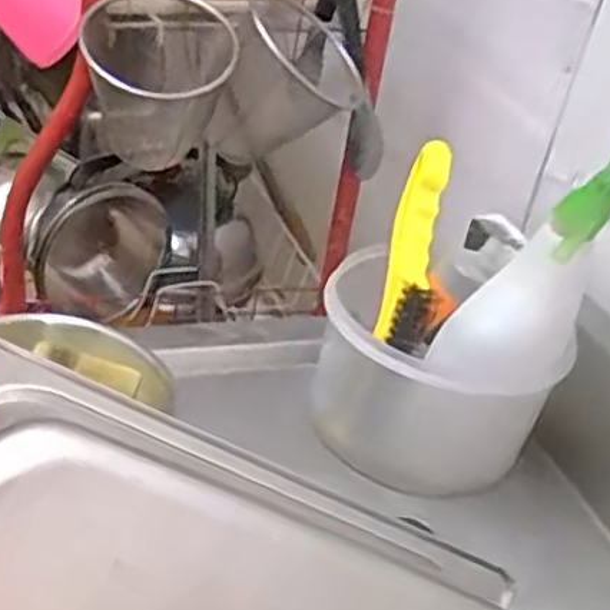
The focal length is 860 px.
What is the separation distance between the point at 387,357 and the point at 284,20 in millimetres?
436

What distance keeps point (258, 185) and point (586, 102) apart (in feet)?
1.785

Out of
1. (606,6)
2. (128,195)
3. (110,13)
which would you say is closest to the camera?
(606,6)

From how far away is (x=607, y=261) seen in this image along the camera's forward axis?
71.0 centimetres

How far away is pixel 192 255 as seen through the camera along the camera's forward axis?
1.121m

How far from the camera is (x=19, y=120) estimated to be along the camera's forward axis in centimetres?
128.3

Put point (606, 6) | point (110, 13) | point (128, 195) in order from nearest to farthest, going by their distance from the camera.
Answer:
1. point (606, 6)
2. point (110, 13)
3. point (128, 195)

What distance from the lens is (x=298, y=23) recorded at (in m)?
0.887

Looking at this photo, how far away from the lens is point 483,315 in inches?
24.40

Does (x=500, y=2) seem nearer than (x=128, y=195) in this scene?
Yes

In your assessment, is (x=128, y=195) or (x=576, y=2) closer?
(x=576, y=2)

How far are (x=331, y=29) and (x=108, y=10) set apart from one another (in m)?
0.222

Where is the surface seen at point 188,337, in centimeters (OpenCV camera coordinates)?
(-10.6, 2.9, 76.3)

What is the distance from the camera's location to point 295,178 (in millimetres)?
1215

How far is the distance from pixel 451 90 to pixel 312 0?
0.178 metres

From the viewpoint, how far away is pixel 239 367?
75.8 centimetres

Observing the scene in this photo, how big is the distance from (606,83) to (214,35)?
365 mm

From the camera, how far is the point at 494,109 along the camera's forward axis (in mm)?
917

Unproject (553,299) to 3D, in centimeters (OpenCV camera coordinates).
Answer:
(15.7, -0.2, 59.6)

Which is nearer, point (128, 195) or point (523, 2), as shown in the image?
point (523, 2)

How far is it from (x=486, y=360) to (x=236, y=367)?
0.232m

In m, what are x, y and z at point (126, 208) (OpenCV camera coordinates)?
(-0.218, -0.117, 1.032)

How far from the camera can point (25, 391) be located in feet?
1.239
